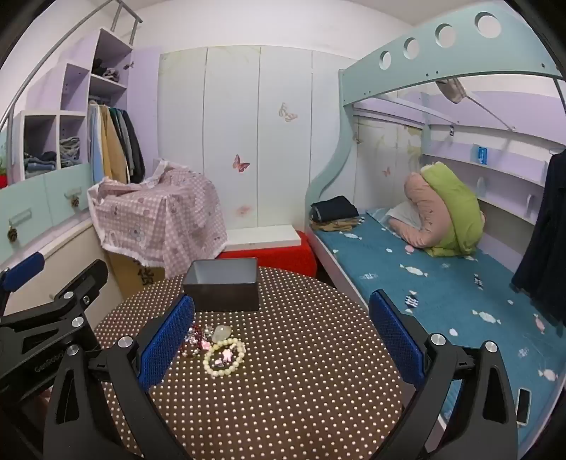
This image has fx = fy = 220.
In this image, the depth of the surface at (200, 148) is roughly 1.4 m.
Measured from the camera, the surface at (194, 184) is 1.2 m away.
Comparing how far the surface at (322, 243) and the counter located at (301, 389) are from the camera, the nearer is the counter located at (301, 389).
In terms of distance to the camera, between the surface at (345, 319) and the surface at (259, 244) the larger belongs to the surface at (259, 244).
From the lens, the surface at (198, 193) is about 1.2 m away.
